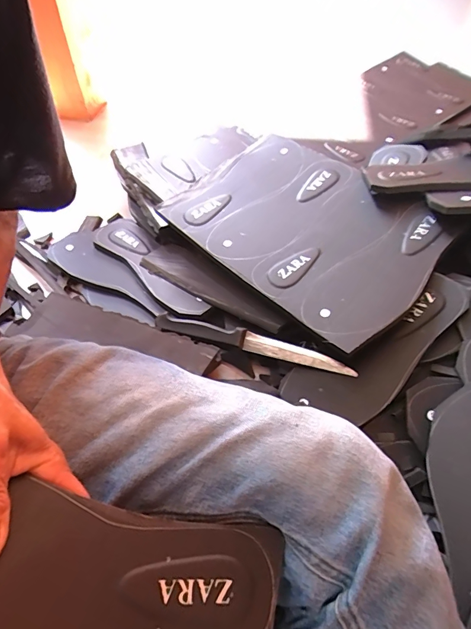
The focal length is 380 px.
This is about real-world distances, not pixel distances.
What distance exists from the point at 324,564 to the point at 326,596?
23 millimetres

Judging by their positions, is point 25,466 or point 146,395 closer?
point 25,466

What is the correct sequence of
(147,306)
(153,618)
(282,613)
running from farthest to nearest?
(147,306), (282,613), (153,618)

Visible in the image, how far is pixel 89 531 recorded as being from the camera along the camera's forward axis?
0.747ft

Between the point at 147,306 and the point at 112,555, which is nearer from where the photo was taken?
the point at 112,555

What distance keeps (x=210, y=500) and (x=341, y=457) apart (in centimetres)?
9.2

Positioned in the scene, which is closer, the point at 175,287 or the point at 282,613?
the point at 282,613

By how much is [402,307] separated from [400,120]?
48.0 centimetres

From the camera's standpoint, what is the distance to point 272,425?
0.26 metres

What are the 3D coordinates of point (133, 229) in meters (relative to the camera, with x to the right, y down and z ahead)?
(-0.167, -0.140, 0.633)

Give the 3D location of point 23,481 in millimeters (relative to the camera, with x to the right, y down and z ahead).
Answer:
(-127, 100, 231)

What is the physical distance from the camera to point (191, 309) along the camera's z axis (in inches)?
20.74

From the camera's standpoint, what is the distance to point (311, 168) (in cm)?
57.2

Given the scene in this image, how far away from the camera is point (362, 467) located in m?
0.25

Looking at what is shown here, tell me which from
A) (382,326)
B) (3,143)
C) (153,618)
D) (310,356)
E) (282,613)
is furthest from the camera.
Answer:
(310,356)

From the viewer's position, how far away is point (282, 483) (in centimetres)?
24.1

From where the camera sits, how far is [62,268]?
58.2 centimetres

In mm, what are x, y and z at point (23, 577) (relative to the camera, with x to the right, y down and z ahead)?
(-114, 141, 207)

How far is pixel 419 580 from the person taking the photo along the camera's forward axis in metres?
0.24

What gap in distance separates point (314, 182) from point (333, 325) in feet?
0.79

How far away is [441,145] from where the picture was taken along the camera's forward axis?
0.58 m

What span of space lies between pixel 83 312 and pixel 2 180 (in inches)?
9.18

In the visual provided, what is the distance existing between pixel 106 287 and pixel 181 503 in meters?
0.38
